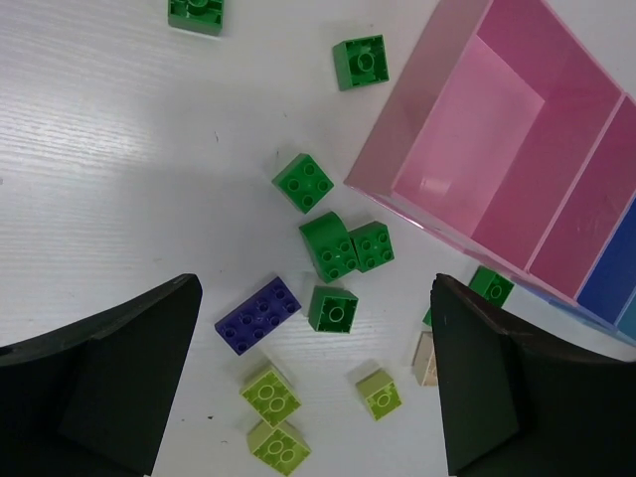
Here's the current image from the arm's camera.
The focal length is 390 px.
Dragging the mouse pointer from the green brick at x=303, y=183 to the dark green lego at x=193, y=15 in this image, which way would it move, left or right?
Left
If every pixel's x is replaced by image width minus x, does the green brick at x=303, y=183 then sit to the left or right of the dark green lego at x=193, y=15?
Left
If a horizontal line sweeps down the photo from its top edge, which would it touch first, the purple brick at x=261, y=313 or the dark green lego at x=193, y=15?
The dark green lego
